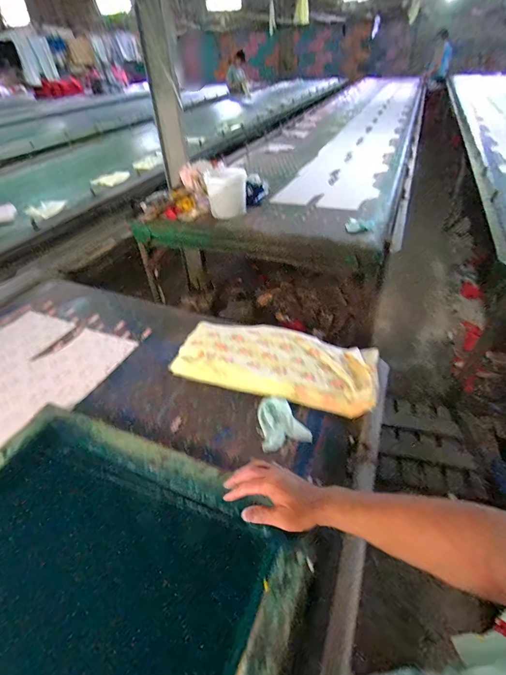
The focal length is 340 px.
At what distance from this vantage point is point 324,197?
260.1 cm

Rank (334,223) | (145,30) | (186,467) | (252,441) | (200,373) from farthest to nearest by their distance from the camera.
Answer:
(145,30) → (334,223) → (200,373) → (252,441) → (186,467)

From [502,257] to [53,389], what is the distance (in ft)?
6.22

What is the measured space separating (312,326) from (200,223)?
1.22m

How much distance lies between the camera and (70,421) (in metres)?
0.75

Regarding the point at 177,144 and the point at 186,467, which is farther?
the point at 177,144

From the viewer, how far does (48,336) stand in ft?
3.43

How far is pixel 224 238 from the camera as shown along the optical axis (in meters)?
1.76

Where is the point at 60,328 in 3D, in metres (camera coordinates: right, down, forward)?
(-0.603, -0.028, 1.074)

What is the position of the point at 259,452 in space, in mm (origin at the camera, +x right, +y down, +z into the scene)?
(14, 253, 754)

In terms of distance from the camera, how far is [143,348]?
101.8cm

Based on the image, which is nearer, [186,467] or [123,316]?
[186,467]

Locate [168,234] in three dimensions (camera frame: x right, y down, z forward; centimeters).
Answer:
(-44.8, -54.5, 180.6)

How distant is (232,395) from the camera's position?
0.86 metres

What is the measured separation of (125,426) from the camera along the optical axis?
0.78 m

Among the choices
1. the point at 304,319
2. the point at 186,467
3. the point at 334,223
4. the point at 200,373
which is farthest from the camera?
the point at 304,319

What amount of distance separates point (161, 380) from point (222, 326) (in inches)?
10.55

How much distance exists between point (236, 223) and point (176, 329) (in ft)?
2.77

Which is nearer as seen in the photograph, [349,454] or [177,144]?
[349,454]

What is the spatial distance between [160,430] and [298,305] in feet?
6.17

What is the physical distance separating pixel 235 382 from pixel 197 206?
1282mm

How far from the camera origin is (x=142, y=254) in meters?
1.89

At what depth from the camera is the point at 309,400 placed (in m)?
0.86
